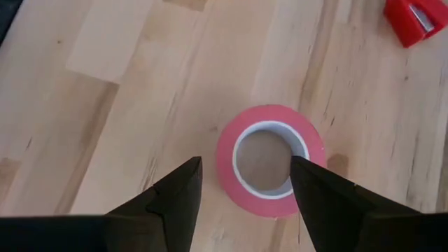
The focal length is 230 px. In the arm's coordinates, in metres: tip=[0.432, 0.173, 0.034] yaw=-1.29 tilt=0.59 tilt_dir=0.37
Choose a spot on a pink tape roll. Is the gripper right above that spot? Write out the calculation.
Pink tape roll: at (269, 160)
Where the gripper would land: (246, 169)
Error right in the image: about 0.015 m
Error up in the image: about 0.006 m
Image right, in the arm's axes = (cos(yaw), sin(yaw)) = (cos(-1.29), sin(-1.29)) = (0.277, -0.961)
Image up, in the arm's axes = (-sin(yaw), cos(yaw)) = (0.961, 0.277)
Move = error right * image right + error up * image up = 0.015 * (0.277, -0.961) + 0.006 * (0.961, 0.277) = (0.010, -0.013) m
Goal = tip + move = (0.432, 0.173) + (0.010, -0.013) = (0.442, 0.160) m
Distance to move = sqrt(0.010^2 + (-0.013)^2) = 0.016 m
Lined up (within 0.02 m)? 0.016 < 0.02, so yes
